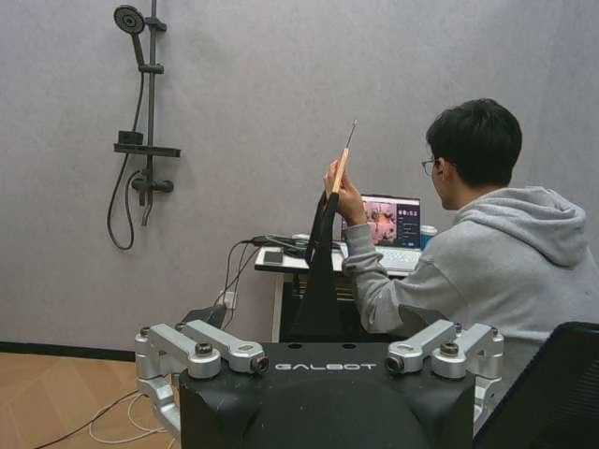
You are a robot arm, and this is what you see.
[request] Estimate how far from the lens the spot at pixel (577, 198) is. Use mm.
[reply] Depth: 1473 millimetres.
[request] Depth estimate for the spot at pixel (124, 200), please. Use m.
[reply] Its depth is about 1.819 metres.
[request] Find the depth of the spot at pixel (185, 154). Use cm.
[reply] About 178.5 centimetres.
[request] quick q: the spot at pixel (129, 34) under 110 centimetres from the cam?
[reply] No
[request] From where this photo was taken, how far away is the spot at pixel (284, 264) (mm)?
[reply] Somewhere near 1343 millimetres.
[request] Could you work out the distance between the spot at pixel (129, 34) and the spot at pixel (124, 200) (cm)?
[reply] approx 75.5 centimetres
